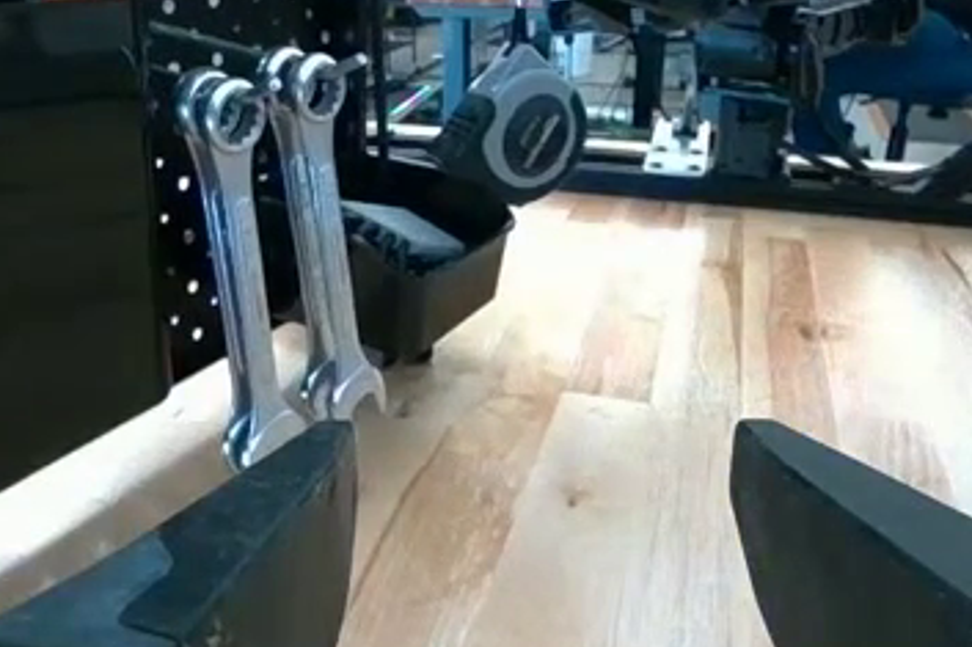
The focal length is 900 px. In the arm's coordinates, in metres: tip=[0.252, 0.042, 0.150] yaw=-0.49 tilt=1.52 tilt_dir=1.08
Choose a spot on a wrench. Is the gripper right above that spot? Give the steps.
Wrench: pixel (224, 111)
Spot straight below the gripper: below the image
Offset right in the image ~ -0.087 m
Offset up in the image ~ 0.179 m
Image right, in the arm's axes = (cos(yaw), sin(yaw)) = (cos(-0.49), sin(-0.49)) = (0.882, -0.471)
Image up, in the arm's axes = (-sin(yaw), cos(yaw)) = (0.471, 0.882)
Move = offset right * image right + offset up * image up = -0.087 * (0.882, -0.471) + 0.179 * (0.471, 0.882) = (0.008, 0.199) m
Target = tip + move = (0.252, 0.042) + (0.008, 0.199) = (0.260, 0.241) m
Length of the move = sqrt(0.008**2 + 0.199**2) = 0.199 m
Lined up (within 0.02 m)? 0.199 >= 0.02, so no
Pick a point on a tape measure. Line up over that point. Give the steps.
Tape measure: pixel (510, 144)
Spot straight below the gripper: below the image
Offset right in the image ~ 0.003 m
Offset up in the image ~ 0.295 m
Image right, in the arm's axes = (cos(yaw), sin(yaw)) = (cos(-0.49), sin(-0.49)) = (0.882, -0.471)
Image up, in the arm's axes = (-sin(yaw), cos(yaw)) = (0.471, 0.882)
Move = offset right * image right + offset up * image up = 0.003 * (0.882, -0.471) + 0.295 * (0.471, 0.882) = (0.142, 0.259) m
Target = tip + move = (0.252, 0.042) + (0.142, 0.259) = (0.394, 0.301) m
Length of the move = sqrt(0.142**2 + 0.259**2) = 0.295 m
Lined up before the move (within 0.02 m)? 0.295 >= 0.02, so no
